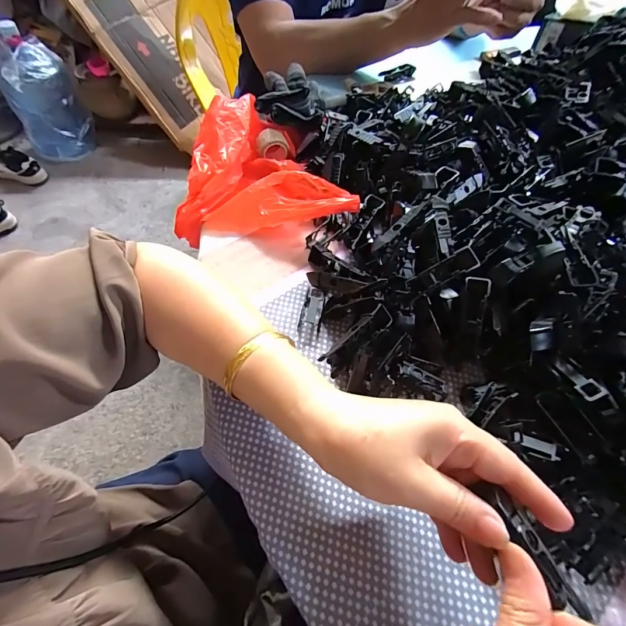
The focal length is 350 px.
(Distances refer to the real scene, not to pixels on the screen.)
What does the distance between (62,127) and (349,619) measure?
7.542 ft

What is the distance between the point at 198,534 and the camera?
1.325 ft

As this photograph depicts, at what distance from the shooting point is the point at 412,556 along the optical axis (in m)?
0.222

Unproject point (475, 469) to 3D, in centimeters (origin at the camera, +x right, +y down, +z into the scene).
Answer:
(8.3, 8.0, 18.1)

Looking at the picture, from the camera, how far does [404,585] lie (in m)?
0.214

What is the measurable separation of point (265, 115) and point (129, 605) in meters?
0.478

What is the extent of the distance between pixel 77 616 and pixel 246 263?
0.271m

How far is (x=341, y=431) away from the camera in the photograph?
7.03 inches

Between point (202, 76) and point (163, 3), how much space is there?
3.063ft

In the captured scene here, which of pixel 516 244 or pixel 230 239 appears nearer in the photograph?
pixel 516 244

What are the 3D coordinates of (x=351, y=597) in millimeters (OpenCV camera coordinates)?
(23, 169, 209)

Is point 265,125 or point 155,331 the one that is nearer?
point 155,331

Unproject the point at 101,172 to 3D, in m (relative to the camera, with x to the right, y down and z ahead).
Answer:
(-1.108, -0.737, 1.847)

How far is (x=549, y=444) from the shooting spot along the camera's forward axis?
0.233 meters

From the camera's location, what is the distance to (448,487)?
0.173 m

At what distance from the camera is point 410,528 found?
23.0 centimetres

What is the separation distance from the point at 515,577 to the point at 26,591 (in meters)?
0.248

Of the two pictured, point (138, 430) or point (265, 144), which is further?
point (138, 430)

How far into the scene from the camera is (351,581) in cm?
21.3

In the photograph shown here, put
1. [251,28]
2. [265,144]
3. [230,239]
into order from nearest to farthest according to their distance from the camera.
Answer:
1. [230,239]
2. [265,144]
3. [251,28]

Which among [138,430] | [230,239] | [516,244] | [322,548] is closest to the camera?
[322,548]

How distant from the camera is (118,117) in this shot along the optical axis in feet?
6.664

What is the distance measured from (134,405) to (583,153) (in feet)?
3.879
